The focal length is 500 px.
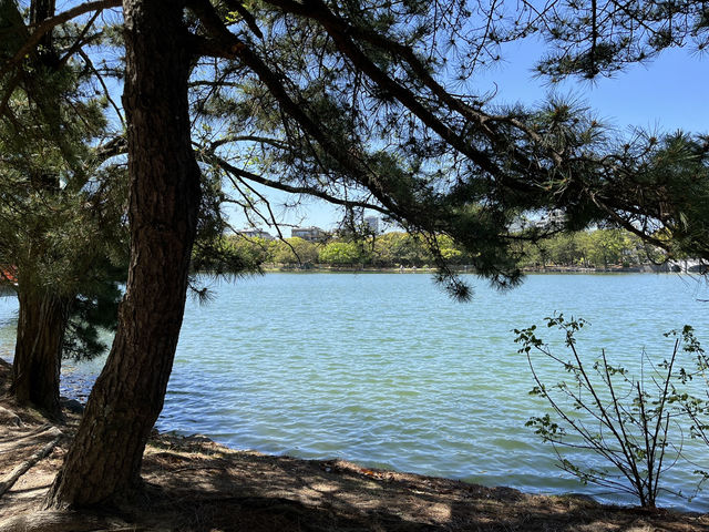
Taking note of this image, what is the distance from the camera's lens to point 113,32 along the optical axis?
4719 mm

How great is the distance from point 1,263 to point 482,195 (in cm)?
318

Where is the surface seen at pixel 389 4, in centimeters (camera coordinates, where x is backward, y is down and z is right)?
(-289, -151, 20)

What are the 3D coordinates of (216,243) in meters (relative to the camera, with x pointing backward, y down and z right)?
(-4.34, -0.20, -1.20)

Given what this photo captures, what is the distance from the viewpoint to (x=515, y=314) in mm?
20812

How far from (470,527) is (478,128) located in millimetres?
2186

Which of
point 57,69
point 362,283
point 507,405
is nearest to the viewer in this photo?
point 57,69

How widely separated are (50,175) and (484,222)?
9.90 ft

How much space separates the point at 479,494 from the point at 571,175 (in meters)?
2.94

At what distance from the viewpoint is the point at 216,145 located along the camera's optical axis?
426 centimetres

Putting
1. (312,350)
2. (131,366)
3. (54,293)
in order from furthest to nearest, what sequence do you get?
(312,350) → (54,293) → (131,366)

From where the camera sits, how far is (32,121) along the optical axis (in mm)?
3014

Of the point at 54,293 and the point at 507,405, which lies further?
the point at 507,405

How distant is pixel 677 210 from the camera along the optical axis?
6.07ft

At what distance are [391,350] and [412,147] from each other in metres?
9.34

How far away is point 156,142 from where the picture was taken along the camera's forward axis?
2.15 m

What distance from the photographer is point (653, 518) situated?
3135 millimetres

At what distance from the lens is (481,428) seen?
632cm

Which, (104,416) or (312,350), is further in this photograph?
(312,350)

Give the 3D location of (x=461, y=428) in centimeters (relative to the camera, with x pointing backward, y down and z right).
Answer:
(-635, 207, 136)

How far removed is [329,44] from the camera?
334cm

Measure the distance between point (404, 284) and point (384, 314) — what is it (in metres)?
30.8

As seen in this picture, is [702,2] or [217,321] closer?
[702,2]
